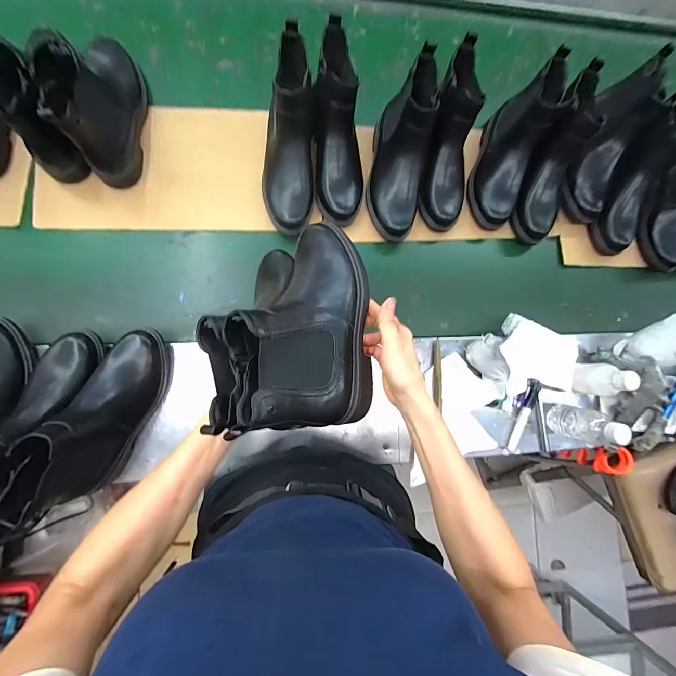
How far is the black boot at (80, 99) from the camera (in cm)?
54.4
